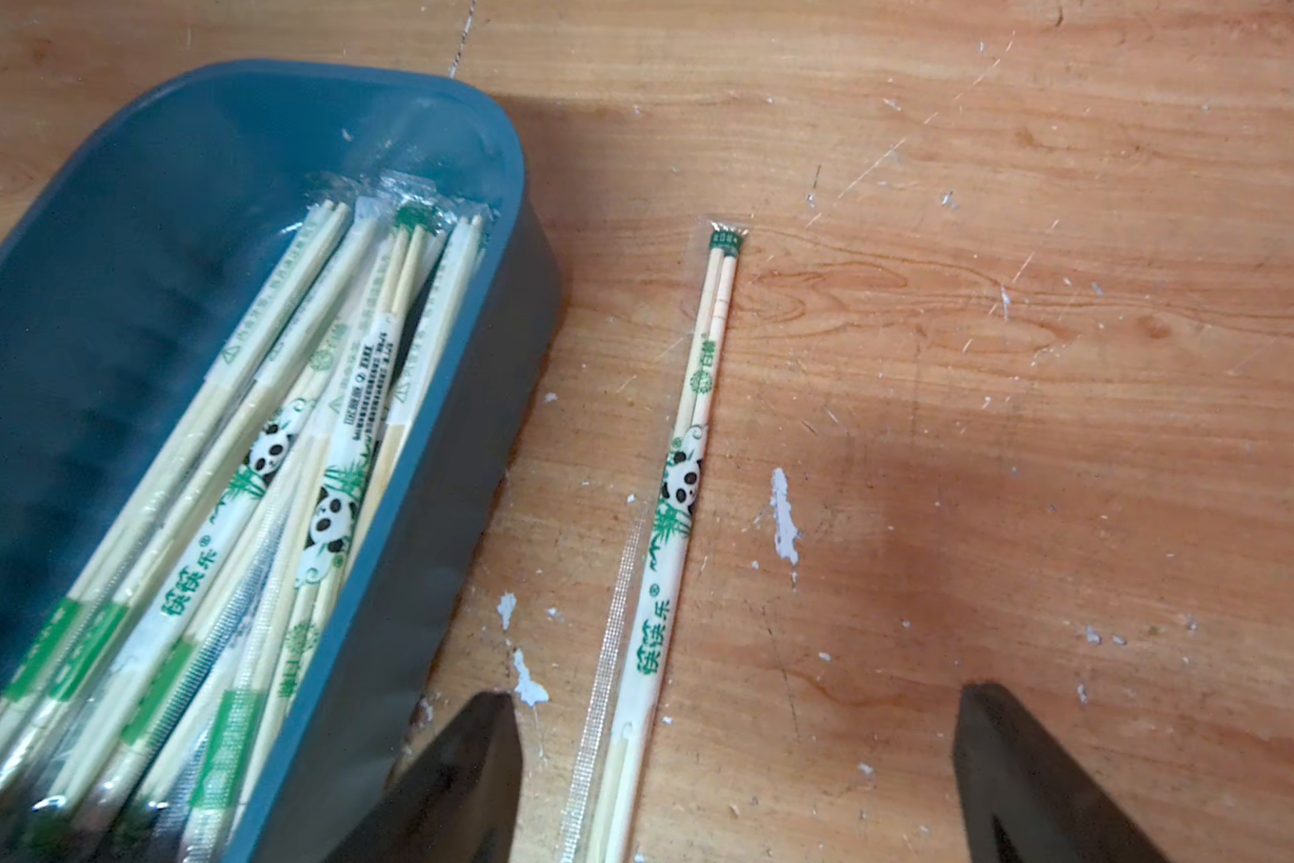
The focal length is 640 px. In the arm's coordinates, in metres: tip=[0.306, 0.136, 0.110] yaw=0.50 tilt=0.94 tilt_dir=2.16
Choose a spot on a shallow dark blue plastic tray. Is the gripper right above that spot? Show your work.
Shallow dark blue plastic tray: at (4, 448)
Where the gripper would land: (781, 715)
Offset right in the picture ≈ -0.245 m
Offset up in the picture ≈ 0.068 m
Picture right, in the arm's axes = (cos(yaw), sin(yaw)) = (cos(0.50), sin(0.50)) = (0.878, 0.479)
Picture up, in the arm's axes = (-sin(yaw), cos(yaw)) = (-0.479, 0.878)
Move = offset right × picture right + offset up × picture up = -0.245 × (0.878, 0.479) + 0.068 × (-0.479, 0.878) = (-0.248, -0.058) m
Target = tip + move = (0.306, 0.136) + (-0.248, -0.058) = (0.058, 0.078) m
Length of the move = √((-0.248)² + (-0.058)²) = 0.255 m
Lined up (within 0.02 m)? 0.255 ≥ 0.02, so no
